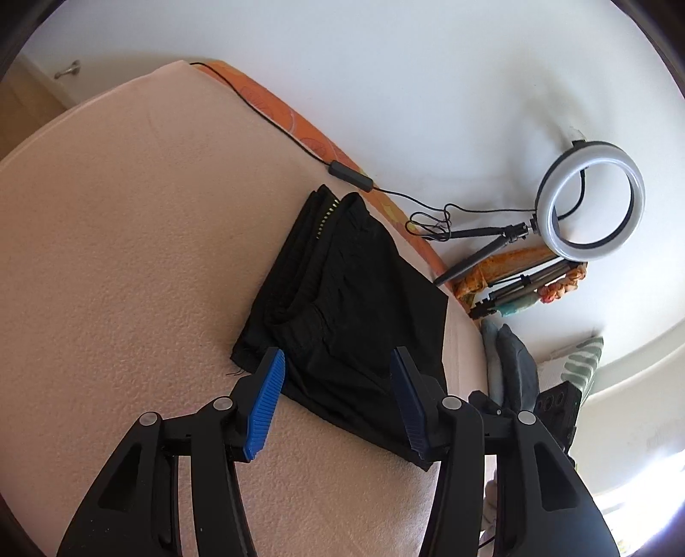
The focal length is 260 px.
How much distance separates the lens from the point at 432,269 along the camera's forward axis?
45.1cm

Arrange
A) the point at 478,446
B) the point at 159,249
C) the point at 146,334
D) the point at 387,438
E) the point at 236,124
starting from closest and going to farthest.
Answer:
the point at 478,446
the point at 146,334
the point at 159,249
the point at 387,438
the point at 236,124

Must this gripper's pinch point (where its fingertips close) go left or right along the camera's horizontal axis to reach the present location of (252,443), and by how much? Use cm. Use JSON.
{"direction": "left", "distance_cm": 2.5}

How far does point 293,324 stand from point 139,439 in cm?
11.5

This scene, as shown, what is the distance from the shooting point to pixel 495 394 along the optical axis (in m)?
0.471

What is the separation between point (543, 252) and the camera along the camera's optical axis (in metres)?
0.419

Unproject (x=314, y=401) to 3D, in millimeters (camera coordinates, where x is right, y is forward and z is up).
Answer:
(-16, 173, -83)

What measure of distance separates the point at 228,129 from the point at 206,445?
28.1cm

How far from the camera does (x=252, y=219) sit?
20.9cm

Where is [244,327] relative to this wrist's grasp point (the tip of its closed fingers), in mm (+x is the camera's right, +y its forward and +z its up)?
(-60, 33, 7)

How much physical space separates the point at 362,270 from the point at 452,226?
0.289 metres

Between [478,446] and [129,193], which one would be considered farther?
[129,193]

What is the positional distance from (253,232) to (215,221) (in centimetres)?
3.4

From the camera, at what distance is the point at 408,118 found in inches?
13.18

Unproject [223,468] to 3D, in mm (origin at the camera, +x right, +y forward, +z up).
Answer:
(-28, 49, -46)

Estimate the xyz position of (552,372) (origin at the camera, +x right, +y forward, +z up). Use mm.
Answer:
(759, 661, -309)

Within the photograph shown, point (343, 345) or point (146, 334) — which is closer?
point (146, 334)

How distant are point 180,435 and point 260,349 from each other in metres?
0.095

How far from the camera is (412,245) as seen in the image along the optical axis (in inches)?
17.13

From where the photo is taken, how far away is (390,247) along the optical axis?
299 mm

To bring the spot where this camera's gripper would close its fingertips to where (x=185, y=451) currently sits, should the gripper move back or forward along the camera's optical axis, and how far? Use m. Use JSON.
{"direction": "back", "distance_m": 0.070}

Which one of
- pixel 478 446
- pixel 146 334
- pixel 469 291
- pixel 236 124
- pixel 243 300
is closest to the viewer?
pixel 478 446

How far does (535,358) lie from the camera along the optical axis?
781 mm

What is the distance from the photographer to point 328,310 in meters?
0.200

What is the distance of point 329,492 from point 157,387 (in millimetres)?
143

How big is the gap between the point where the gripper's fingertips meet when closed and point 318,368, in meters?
0.061

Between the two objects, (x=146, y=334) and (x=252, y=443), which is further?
(x=146, y=334)
